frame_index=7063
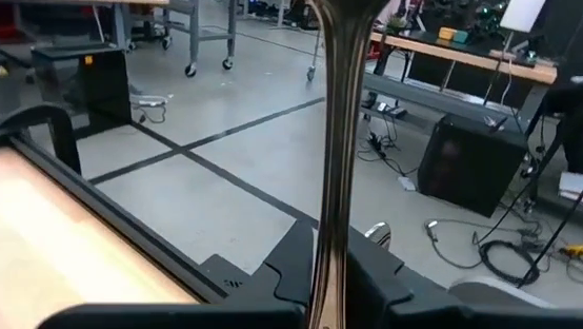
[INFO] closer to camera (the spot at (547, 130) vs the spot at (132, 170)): the spot at (132, 170)
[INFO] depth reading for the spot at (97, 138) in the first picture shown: 2.21m
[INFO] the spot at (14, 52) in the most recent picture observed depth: 2.56m
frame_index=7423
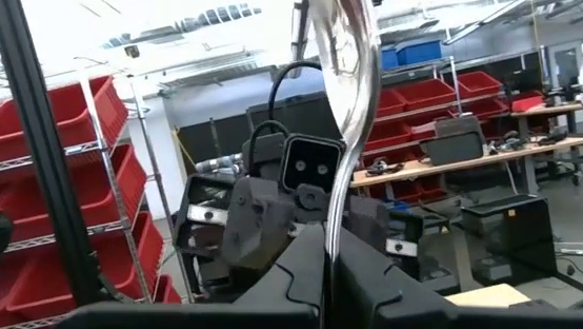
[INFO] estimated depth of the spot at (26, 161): 1.35m
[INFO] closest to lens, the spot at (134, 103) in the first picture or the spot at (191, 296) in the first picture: the spot at (191, 296) in the first picture
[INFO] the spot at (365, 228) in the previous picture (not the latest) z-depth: 1.81m
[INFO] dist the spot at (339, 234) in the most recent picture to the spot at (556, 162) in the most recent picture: 5.01m
